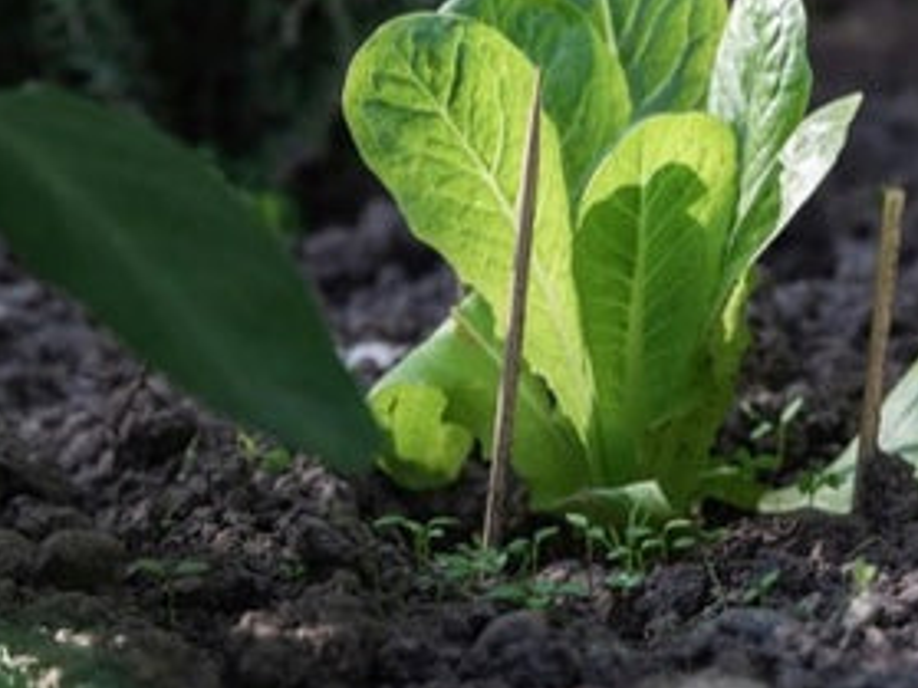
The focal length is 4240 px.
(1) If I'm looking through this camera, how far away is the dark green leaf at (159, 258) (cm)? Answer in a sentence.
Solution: The camera is 86cm from the dark green leaf at (159, 258).
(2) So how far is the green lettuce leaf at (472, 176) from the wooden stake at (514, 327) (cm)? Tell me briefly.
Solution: roughly 4cm
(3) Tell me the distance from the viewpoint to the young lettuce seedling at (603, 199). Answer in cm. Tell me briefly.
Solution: Looks like 95cm.
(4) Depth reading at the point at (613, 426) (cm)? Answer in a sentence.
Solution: Its depth is about 98cm.
